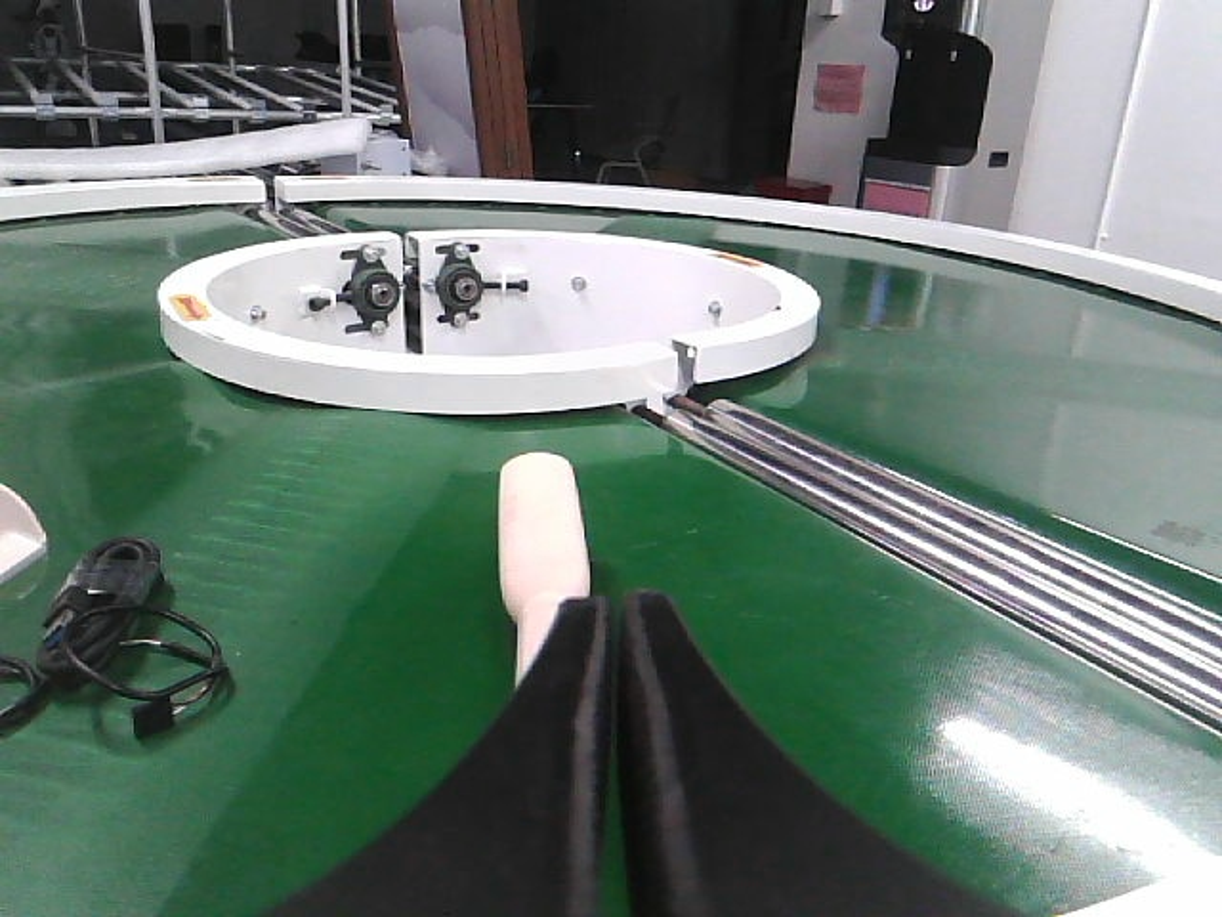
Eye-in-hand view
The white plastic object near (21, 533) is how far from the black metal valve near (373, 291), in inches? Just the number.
25.7
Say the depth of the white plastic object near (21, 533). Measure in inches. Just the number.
19.7
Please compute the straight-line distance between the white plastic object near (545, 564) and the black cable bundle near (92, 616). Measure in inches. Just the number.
7.8
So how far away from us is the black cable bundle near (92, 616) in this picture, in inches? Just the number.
16.1
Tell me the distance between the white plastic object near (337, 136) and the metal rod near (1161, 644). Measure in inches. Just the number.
74.5
